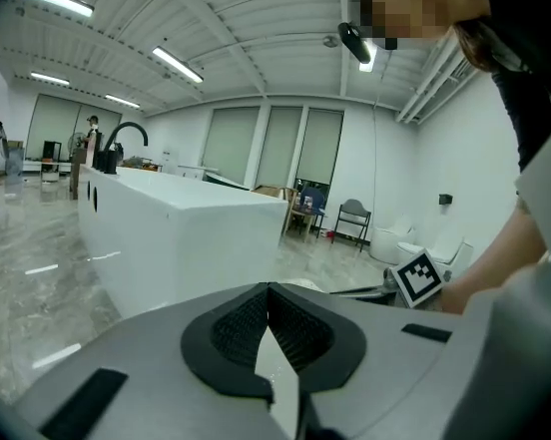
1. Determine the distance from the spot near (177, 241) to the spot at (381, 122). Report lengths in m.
3.73
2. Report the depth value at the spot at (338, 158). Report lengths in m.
2.76
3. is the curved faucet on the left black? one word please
yes
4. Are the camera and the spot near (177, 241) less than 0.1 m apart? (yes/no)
no
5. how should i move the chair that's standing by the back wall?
grip it firmly by the frame and lift it rather than dragging it over the shiny floor.
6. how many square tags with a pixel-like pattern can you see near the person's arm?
just one
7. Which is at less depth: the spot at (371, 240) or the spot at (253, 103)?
spot at (371, 240)
